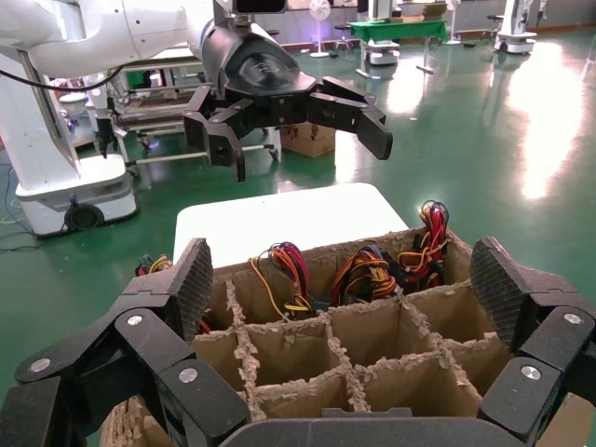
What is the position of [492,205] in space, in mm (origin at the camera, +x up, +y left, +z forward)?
(113, -1214, 2487)

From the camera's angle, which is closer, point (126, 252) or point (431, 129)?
point (126, 252)

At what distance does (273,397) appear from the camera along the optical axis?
0.35m

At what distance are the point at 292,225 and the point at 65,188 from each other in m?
1.71

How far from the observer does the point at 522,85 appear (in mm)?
4653

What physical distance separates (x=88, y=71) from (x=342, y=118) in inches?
16.68

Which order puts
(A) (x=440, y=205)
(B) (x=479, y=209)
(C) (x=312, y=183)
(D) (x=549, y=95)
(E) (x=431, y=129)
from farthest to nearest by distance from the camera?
1. (D) (x=549, y=95)
2. (E) (x=431, y=129)
3. (C) (x=312, y=183)
4. (B) (x=479, y=209)
5. (A) (x=440, y=205)

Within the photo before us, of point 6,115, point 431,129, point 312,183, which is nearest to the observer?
point 6,115

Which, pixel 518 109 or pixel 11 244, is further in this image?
pixel 518 109

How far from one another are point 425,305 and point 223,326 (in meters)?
0.23

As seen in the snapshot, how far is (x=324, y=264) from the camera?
0.50m

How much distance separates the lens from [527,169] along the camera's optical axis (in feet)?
9.44

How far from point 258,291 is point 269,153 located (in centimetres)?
300.9

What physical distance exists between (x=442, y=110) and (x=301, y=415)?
420.2cm

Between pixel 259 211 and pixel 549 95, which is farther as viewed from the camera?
pixel 549 95

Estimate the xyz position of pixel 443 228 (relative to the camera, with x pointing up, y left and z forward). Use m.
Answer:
(-0.006, -0.180, 0.493)

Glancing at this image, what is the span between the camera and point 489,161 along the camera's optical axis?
9.901 feet

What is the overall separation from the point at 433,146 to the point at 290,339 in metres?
3.19

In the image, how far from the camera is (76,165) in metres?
2.33

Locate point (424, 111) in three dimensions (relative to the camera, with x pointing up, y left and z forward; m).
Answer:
(1.136, -1.282, 4.075)

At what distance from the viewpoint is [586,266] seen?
1.94 metres

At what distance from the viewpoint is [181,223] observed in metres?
1.11

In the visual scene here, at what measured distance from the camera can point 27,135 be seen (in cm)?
213.0
